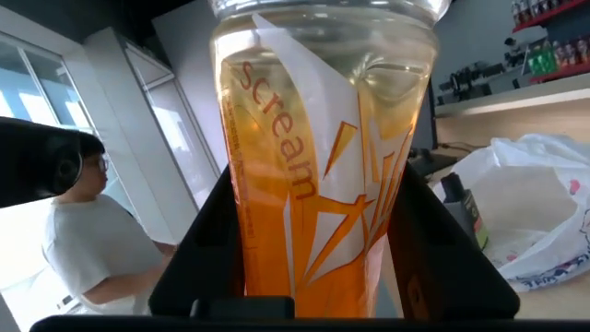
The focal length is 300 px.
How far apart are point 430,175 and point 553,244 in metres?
0.642

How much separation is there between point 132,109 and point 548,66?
10.089 ft

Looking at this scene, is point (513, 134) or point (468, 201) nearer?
point (468, 201)

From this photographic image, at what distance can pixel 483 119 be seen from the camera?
0.963 meters

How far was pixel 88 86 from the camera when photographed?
2286 mm

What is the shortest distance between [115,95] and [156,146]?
0.484 metres

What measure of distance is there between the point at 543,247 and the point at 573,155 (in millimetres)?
132

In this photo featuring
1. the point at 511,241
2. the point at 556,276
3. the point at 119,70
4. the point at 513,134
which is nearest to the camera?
the point at 556,276

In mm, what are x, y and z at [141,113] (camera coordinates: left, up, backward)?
(1175, 417, -2350)

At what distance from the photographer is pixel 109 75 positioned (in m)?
2.300

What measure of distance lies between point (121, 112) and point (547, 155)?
2577 millimetres

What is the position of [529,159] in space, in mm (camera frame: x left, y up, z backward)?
(-334, 12, -424)

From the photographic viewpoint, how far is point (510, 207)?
1.732 feet

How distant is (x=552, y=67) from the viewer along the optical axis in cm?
210.5

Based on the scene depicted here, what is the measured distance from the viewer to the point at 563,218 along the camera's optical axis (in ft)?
1.458

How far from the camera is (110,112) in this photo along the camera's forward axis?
2.318m

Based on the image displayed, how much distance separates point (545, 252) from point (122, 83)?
2640 millimetres

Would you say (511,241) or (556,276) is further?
(511,241)

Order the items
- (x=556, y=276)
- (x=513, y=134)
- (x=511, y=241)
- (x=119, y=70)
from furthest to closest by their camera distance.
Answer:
(x=119, y=70), (x=513, y=134), (x=511, y=241), (x=556, y=276)

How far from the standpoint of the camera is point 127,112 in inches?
91.94

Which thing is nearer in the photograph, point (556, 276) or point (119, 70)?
point (556, 276)

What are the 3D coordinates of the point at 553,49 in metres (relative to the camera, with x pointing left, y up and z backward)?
(-1.796, 0.816, -2.067)

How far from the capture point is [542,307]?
340 millimetres
